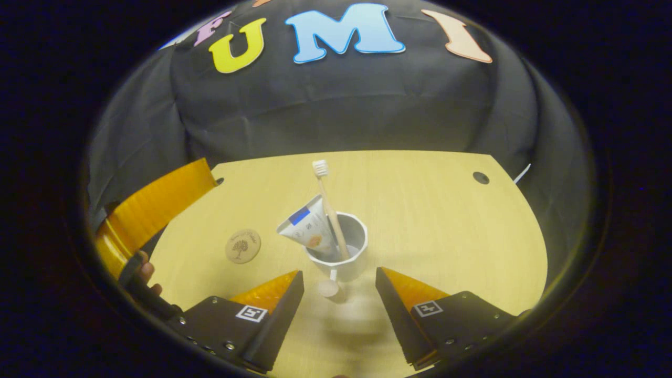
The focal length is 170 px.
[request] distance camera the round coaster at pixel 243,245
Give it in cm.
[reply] About 30.1 cm.
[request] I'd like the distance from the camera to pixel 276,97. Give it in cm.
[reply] About 46.8 cm.
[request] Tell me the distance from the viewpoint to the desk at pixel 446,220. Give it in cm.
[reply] About 27.5 cm.
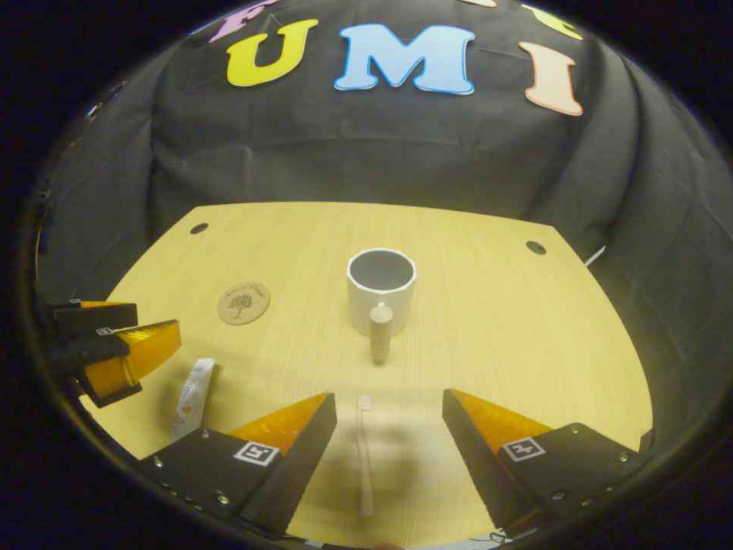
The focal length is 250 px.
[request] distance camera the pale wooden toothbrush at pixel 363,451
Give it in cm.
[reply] About 19.6 cm.
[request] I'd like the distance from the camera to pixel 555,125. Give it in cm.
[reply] About 37.4 cm.
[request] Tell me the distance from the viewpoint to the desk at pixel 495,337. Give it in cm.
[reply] About 30.5 cm.
